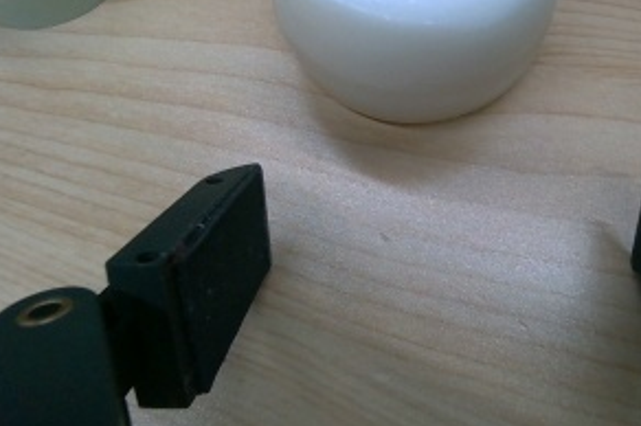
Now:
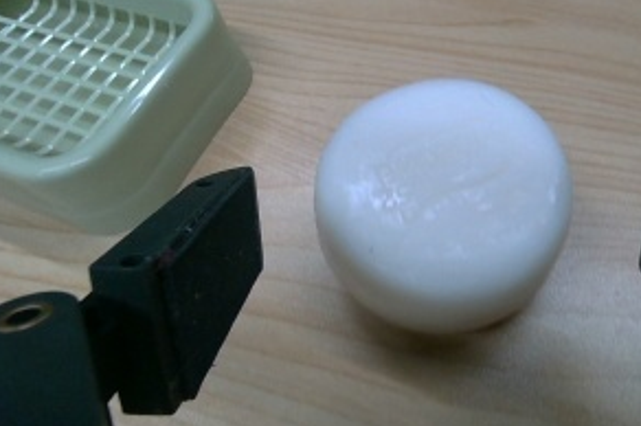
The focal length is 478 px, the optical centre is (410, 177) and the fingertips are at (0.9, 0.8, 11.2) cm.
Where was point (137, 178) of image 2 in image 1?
out of view
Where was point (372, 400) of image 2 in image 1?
[332, 191]
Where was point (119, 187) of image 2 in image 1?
out of view
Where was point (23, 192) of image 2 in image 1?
out of view
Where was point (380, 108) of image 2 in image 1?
out of view
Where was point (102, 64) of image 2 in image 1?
out of view
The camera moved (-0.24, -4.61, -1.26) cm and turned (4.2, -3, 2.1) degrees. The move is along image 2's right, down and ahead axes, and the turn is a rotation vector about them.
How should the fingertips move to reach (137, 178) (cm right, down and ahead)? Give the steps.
Match in image 1: out of view, so can't triangulate
Estimated depth ≈ 14.4 cm
Right of the camera = (x - centre x) × depth / focal length = (137 - 410) × 14.4 / 478 = -8.2 cm
Down from the camera = (y - centre y) × depth / focal length = (178 - 177) × 14.4 / 478 = 0.0 cm
From the fingertips = (right, down, depth) - fingertips = (-8.2, 0.0, 14.4) - (0.9, 0.8, 11.2) = (-9.1, -0.8, 3.2) cm
Would the fingertips close on that exact spot? no
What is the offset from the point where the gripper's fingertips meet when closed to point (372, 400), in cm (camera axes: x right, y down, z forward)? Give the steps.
Match in image 1: (332, 191)
Lens distortion: small
With the camera's turn undone = (332, 191) rotated by (-4.2, 3, -2.1) degrees = (358, 228)
Shift in y = 228 - 400 = -172 px
Pixels from centre = 228 - 177 = 51 px
Depth = (focal length × move down - pixels from centre × move ahead) / shift = (478 × (-4.61) - 51 × (-1.26)) / (-172) = (-2203.58 - (-64.26)) / (-172) = -2139.32 / (-172) = 12.4 cm
Right of the camera = (x - centre x) × depth / focal length = (372 - 410) × 12.4 / 478 = -1.0 cm
Down from the camera = (y - centre y) × depth / focal length = (400 - 177) × 12.4 / 478 = 5.8 cm
From the fingertips = (right, down, depth) - fingertips = (-1.0, 5.8, 12.4) - (0.9, 0.8, 11.2) = (-1.9, 5.0, 1.2) cm
Would the fingertips close on that exact spot? no
